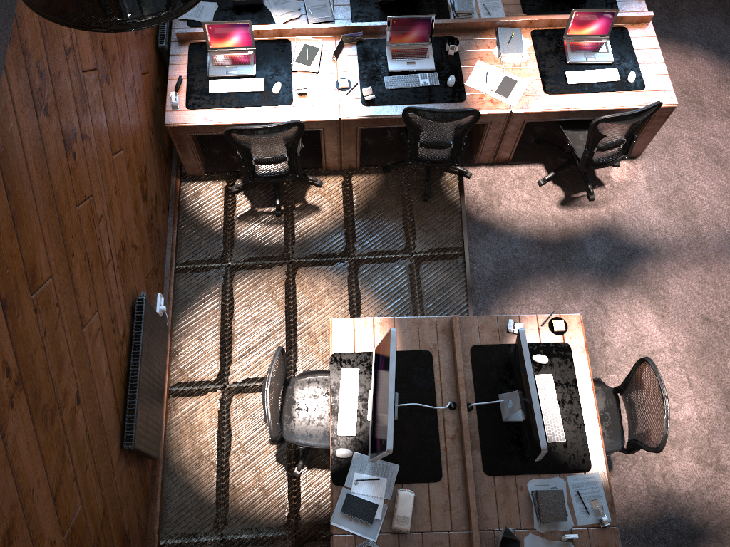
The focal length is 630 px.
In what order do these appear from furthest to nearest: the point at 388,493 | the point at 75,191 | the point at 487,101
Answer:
the point at 487,101 > the point at 388,493 > the point at 75,191

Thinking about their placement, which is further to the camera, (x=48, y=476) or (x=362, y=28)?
(x=362, y=28)

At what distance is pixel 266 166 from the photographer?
5021 millimetres

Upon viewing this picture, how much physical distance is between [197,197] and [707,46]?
522 centimetres

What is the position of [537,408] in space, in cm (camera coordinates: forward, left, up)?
(354, -96, -76)

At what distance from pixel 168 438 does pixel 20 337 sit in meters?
2.17

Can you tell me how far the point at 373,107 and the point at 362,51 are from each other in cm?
58

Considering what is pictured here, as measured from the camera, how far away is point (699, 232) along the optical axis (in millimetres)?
5487

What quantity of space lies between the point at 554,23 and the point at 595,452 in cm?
355

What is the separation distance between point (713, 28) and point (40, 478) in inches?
277

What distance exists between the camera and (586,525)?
3.83 m

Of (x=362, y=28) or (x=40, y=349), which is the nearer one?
(x=40, y=349)

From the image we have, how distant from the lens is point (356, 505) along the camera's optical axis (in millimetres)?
3820

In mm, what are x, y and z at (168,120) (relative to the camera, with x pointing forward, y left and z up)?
(4940, 1535, 1195)

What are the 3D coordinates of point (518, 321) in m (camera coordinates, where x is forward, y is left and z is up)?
(4.34, -1.05, -0.33)

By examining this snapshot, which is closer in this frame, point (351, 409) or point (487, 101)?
point (351, 409)

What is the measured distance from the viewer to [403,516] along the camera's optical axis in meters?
3.73

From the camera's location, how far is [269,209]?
548 cm

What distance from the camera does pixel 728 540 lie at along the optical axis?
4.49 m

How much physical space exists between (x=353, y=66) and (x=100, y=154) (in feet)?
7.41

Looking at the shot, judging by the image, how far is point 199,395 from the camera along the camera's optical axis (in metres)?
4.83

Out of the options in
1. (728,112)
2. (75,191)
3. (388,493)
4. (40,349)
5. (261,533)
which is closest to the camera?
(40,349)

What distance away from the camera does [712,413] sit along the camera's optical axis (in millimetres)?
4853
